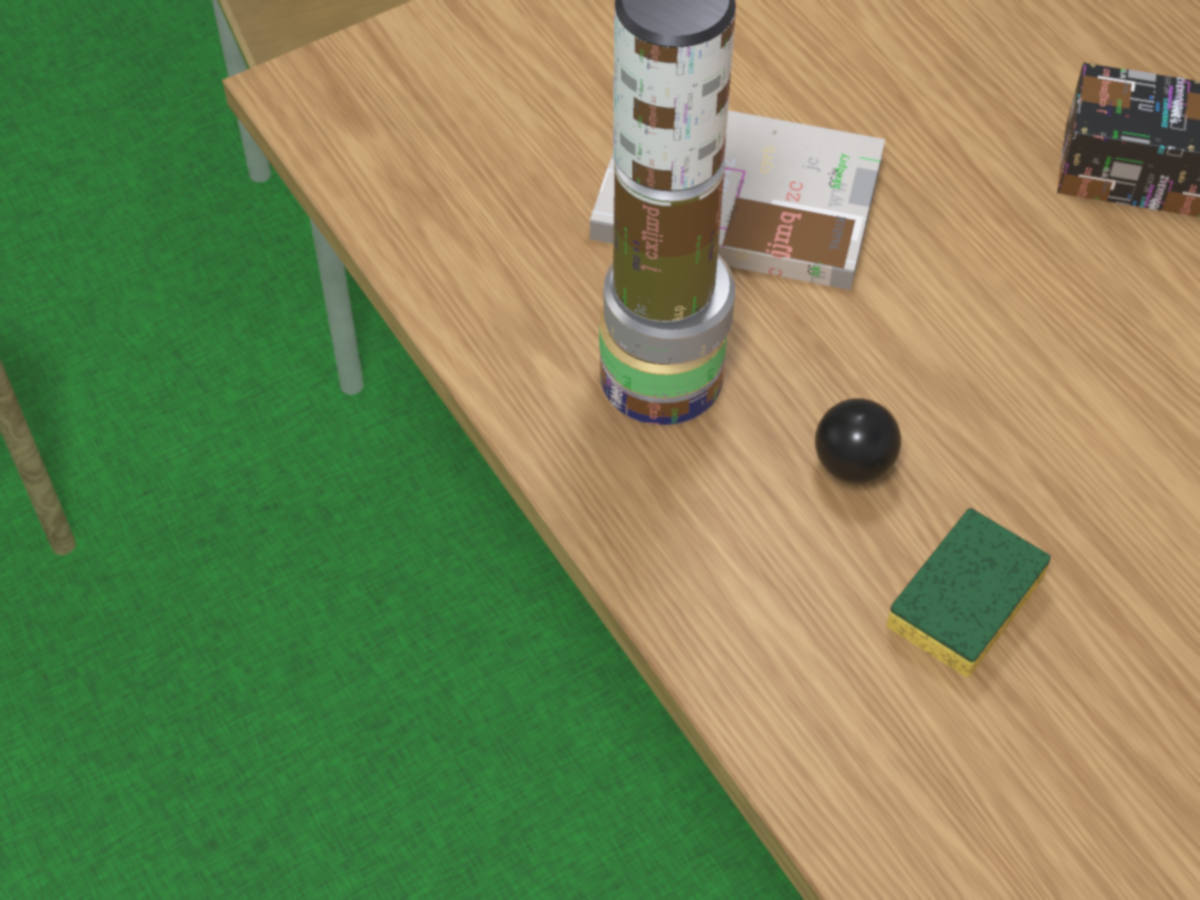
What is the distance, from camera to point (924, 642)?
1215mm

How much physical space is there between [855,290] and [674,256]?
249 mm

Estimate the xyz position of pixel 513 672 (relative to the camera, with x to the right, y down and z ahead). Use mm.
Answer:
(-96, 248, 2174)

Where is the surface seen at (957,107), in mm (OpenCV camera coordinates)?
(274, -262, 1494)

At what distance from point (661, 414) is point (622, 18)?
1.088 feet

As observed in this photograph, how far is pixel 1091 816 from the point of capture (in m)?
1.161

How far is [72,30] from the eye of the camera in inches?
108.54

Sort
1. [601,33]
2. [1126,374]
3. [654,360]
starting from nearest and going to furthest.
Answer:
[654,360]
[1126,374]
[601,33]

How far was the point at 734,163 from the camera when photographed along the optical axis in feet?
4.700

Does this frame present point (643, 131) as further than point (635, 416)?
No

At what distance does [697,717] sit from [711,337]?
0.796ft

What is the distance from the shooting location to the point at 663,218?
1.155 meters

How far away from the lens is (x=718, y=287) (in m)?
1.256

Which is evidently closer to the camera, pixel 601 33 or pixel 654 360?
pixel 654 360

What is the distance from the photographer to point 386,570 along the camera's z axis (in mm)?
2250

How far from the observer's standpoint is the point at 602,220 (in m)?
1.401

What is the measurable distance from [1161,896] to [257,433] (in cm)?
146.0
